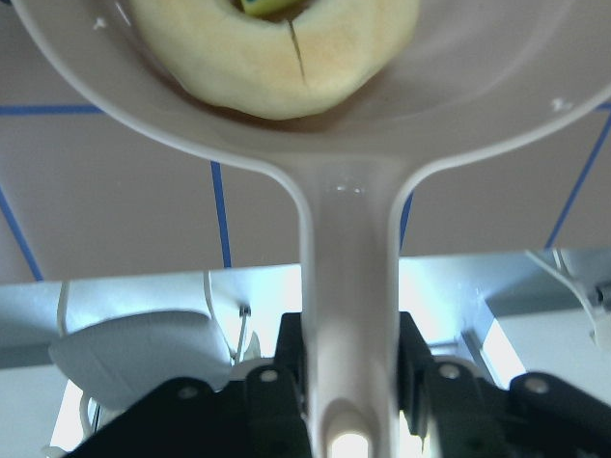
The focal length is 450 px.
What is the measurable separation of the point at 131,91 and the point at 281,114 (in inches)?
2.19

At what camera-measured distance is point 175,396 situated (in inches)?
3.96

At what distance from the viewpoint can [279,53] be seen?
0.170 meters

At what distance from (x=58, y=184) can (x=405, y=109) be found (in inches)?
16.00

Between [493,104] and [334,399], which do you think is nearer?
[334,399]

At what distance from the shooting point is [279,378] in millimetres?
106

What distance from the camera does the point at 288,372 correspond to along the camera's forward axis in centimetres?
10.9

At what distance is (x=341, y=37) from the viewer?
0.557 ft

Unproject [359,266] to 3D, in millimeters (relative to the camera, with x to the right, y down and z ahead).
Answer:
(16, 11, 130)

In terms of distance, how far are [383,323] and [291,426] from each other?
4.9 cm

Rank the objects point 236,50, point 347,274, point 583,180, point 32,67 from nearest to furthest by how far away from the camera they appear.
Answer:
point 347,274
point 236,50
point 32,67
point 583,180

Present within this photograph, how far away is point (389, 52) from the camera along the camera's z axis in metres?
0.180

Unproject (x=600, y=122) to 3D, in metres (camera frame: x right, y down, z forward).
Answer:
(0.329, -0.118, 0.494)

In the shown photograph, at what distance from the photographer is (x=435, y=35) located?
0.191 metres

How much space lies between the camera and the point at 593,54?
15.2cm

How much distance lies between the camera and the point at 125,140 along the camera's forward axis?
1.474 ft

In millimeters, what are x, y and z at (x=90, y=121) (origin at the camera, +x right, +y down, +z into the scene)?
(-206, -104, 437)

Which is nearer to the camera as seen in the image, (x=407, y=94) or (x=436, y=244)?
(x=407, y=94)

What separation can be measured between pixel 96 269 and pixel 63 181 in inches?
4.60

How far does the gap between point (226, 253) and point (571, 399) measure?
0.463 meters

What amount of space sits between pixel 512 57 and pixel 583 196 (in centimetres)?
44.3

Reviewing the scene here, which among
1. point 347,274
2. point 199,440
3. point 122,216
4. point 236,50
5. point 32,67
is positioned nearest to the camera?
point 199,440

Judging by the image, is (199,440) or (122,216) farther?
(122,216)
